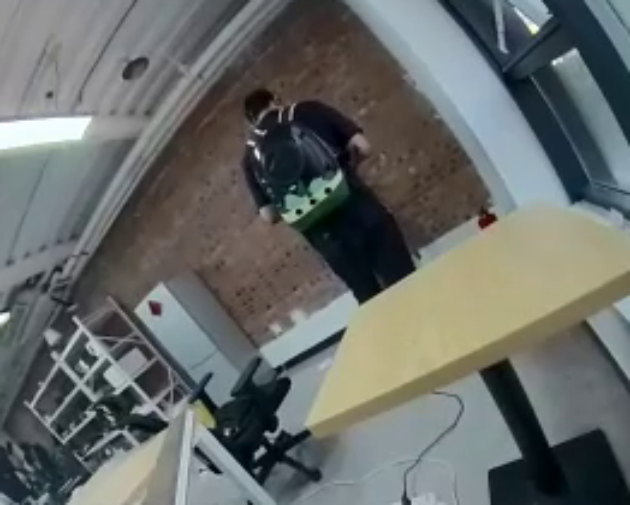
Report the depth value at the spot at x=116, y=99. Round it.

Close to 3.0 m.

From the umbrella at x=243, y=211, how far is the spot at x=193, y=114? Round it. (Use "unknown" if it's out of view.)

unknown

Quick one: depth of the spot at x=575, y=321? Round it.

Approximately 0.5 m.

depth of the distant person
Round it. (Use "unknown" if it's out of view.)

Approximately 1.6 m.

